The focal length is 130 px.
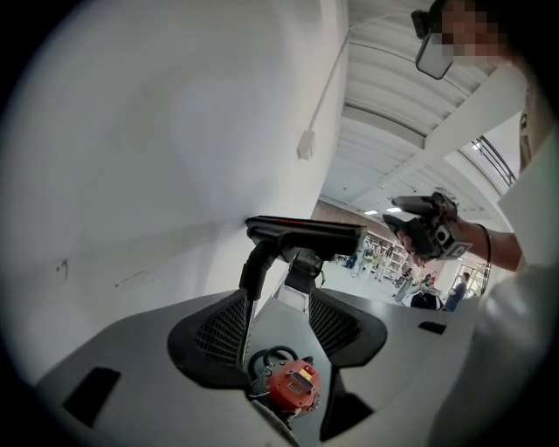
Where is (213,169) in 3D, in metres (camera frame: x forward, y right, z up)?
(0.173, -0.097, 0.082)

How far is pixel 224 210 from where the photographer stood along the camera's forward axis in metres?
0.231

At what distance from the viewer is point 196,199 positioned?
16.7 cm

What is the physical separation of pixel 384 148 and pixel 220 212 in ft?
8.459

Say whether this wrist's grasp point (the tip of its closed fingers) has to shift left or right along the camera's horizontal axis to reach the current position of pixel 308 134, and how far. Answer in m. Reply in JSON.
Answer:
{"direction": "right", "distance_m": 0.100}

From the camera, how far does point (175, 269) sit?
6.51 inches

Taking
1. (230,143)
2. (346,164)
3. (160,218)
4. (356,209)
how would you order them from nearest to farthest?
(160,218), (230,143), (346,164), (356,209)

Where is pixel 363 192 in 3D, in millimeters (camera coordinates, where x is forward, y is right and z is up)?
(3794, 2737, 1070)

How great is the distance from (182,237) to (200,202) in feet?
0.184

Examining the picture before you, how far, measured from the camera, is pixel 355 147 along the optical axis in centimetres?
198.7

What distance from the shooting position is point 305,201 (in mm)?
1064

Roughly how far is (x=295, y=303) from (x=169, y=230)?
228.6cm

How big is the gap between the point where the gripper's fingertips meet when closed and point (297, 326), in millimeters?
1553

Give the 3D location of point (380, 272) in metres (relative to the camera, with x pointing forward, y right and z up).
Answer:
(3.983, 3.691, -1.743)

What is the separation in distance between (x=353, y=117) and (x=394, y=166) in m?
1.391

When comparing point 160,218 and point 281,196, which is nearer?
point 160,218

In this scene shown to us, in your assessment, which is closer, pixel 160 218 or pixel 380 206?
pixel 160 218

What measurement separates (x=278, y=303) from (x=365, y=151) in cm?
284.4

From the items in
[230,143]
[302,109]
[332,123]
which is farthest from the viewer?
[332,123]

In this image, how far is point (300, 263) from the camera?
2.195 metres

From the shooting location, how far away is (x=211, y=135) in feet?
0.472

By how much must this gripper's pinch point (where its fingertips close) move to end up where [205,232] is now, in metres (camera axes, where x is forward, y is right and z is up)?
(0.097, -0.133, 0.041)

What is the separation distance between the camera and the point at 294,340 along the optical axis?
1.036 m

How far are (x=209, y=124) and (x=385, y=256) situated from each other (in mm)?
5801

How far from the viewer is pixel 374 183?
115.60 inches

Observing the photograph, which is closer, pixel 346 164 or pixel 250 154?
pixel 250 154

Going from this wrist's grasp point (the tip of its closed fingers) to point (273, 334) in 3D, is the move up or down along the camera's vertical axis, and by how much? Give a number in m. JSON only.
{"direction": "down", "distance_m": 0.979}
